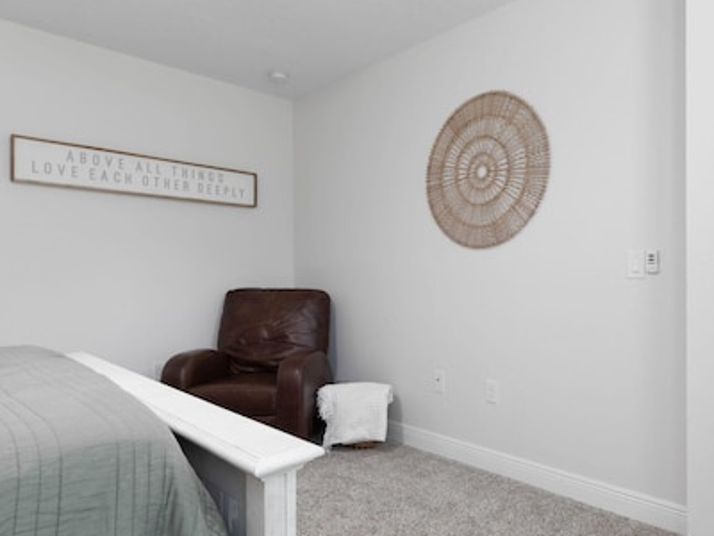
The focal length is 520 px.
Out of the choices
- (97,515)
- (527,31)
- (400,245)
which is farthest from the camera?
(400,245)

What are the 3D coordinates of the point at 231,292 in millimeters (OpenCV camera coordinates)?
(-866, 170, 3810)

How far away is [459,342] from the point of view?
293 centimetres

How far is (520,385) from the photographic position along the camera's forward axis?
2604mm

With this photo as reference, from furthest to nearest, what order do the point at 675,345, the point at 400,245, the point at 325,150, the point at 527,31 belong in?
1. the point at 325,150
2. the point at 400,245
3. the point at 527,31
4. the point at 675,345

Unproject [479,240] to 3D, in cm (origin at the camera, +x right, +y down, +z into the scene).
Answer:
(67, -15, 280)

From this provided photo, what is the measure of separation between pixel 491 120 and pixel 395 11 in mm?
761

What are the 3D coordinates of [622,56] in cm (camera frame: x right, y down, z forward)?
(116, -92, 218)

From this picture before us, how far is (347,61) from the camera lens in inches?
135

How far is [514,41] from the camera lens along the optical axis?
8.59 ft

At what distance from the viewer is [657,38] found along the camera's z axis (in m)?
2.06

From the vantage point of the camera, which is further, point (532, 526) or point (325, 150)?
point (325, 150)

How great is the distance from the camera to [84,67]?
3305 mm

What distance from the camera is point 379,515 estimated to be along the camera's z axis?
2274 millimetres

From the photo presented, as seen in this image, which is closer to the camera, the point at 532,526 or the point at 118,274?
the point at 532,526

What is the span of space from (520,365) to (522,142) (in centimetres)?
113

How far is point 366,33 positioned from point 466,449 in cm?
242

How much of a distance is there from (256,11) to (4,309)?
6.83ft

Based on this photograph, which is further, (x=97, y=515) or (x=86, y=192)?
(x=86, y=192)

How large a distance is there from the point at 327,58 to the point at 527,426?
2.50m

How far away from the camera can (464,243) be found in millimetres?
2878

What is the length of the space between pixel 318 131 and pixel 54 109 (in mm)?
1634

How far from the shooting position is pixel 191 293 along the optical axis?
3709mm
